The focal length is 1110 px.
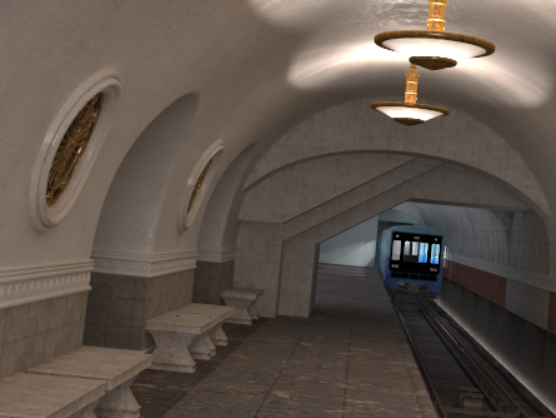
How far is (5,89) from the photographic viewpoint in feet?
20.4

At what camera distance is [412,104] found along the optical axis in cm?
1338

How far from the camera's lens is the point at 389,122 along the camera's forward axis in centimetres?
1860

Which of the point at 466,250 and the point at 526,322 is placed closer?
the point at 526,322

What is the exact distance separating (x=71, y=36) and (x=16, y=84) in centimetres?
53

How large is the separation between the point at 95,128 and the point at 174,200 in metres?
4.61

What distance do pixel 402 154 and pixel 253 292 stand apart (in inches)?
139

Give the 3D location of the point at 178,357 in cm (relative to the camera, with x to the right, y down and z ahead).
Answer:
(-107, 159, 1230)

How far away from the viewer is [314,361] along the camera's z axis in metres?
14.3

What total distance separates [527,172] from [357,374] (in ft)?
21.4

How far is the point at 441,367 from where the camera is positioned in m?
25.1

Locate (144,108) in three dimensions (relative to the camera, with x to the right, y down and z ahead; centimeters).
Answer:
(-113, -85, 939)

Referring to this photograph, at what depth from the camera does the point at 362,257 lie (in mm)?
56472

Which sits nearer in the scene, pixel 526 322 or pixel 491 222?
pixel 526 322

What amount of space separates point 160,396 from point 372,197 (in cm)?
1028

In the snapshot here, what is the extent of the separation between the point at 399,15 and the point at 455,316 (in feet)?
90.5

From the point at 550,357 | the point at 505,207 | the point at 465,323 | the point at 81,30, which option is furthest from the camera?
the point at 465,323

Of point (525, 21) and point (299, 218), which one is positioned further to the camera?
point (299, 218)

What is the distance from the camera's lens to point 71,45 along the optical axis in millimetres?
6792

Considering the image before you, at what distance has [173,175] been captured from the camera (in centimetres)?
1221

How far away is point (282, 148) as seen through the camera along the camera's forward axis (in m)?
18.7

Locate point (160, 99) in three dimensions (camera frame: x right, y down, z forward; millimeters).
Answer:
(-1024, -958, 9704)

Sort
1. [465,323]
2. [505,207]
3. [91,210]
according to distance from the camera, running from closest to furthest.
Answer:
[91,210]
[505,207]
[465,323]
